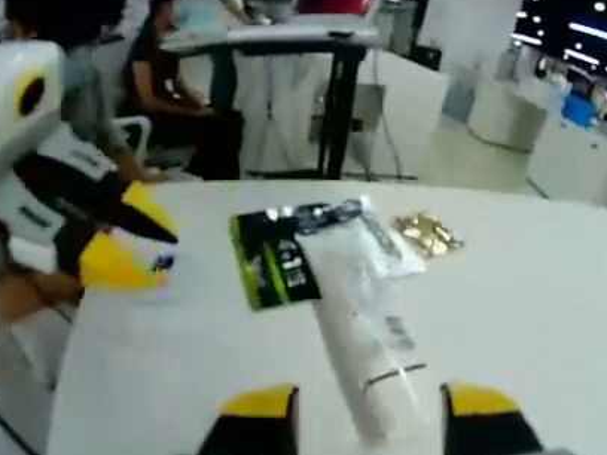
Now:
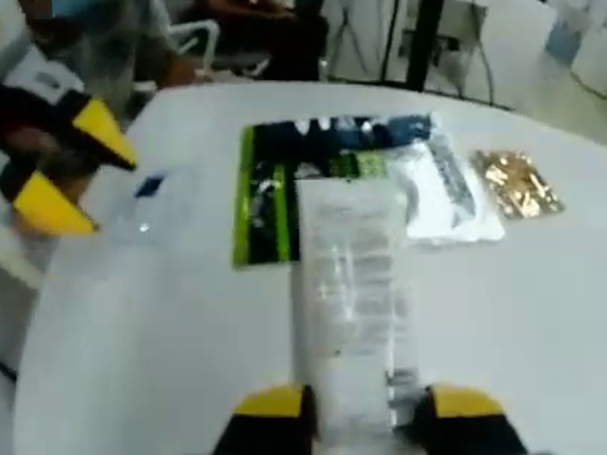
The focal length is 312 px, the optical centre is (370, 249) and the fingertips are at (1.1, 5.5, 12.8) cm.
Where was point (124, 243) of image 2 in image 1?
[146, 304]
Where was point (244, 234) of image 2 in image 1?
[252, 289]
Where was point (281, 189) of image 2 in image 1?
[271, 257]
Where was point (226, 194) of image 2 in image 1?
[228, 264]
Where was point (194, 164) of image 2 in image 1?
[194, 245]
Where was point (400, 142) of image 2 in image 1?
[343, 219]
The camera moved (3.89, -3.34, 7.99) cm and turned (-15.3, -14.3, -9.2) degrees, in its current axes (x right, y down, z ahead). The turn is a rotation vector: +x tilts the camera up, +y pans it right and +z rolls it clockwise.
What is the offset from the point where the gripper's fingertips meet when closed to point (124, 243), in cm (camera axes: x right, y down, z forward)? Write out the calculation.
In image 1: (146, 304)
Lens distortion: too large to triangulate
Depth ~ 15.0 cm
Right of the camera ~ -15.4 cm
Down from the camera ~ -0.4 cm
Offset = (right, down, depth) - fingertips = (-15.4, -0.4, 15.0) - (1.1, 5.5, 12.8) = (-16.5, -5.9, 2.2) cm
Between the fingers? no
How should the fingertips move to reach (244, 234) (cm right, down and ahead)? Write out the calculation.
In image 1: (252, 289)
Lens distortion: small
With the camera's turn undone = (252, 289) rotated by (15.3, 14.3, 9.2) degrees = (336, 193)
Shift in x = 336 - 244 = 92 px
Pixels from centre = 336 - 370 = -34 px
Depth = (focal length * move right - pixels from centre * move ahead) / shift = (312 * 3.89 - (-34) * 7.99) / 92 = (1213.68 - (-271.66)) / 92 = 1485.34 / 92 = 16.1 cm
Right of the camera ~ -6.9 cm
Down from the camera ~ -0.8 cm
Offset = (right, down, depth) - fingertips = (-6.9, -0.8, 16.1) - (1.1, 5.5, 12.8) = (-8.0, -6.3, 3.3) cm
Between the fingers? no
